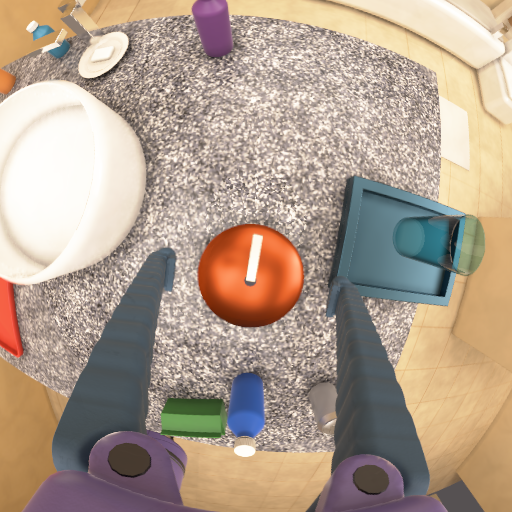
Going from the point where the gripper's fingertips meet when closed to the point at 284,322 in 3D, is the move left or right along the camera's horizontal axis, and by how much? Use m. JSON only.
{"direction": "right", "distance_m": 0.057}

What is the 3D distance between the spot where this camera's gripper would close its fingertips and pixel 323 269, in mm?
180

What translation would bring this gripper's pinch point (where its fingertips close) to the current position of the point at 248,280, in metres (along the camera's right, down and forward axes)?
(-0.007, 0.008, 0.084)

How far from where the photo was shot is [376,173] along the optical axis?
0.406 metres

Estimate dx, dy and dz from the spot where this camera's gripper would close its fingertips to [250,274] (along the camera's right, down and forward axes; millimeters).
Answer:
(-4, -2, 83)

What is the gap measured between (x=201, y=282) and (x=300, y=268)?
0.546ft

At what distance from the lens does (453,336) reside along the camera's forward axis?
1.404m

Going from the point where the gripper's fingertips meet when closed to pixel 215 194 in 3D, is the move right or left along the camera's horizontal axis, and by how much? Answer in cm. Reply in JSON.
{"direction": "left", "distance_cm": 6.5}

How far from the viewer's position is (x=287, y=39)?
0.365m

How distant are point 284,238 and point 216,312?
17.0cm

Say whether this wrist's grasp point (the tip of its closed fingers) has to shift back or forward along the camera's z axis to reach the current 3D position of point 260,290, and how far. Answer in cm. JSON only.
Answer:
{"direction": "forward", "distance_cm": 9.4}

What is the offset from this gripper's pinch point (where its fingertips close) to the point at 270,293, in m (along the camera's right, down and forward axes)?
(0.028, 0.031, 0.097)

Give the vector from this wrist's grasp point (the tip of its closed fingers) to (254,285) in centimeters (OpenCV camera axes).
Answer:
(0.2, 1.7, 9.3)

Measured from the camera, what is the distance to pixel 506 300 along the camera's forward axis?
939mm

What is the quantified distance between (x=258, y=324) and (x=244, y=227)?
167mm

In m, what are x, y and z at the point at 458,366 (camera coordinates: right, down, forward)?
(1.721, 0.939, 1.449)

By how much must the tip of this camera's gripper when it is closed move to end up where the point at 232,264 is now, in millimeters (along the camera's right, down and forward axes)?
(-33, -17, 90)

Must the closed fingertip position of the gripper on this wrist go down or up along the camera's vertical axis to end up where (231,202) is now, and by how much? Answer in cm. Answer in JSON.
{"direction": "up", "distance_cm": 12.2}

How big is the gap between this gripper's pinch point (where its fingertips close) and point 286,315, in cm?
17.2

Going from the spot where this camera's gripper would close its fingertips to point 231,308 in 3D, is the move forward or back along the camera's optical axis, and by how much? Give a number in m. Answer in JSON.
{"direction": "forward", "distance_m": 0.105}
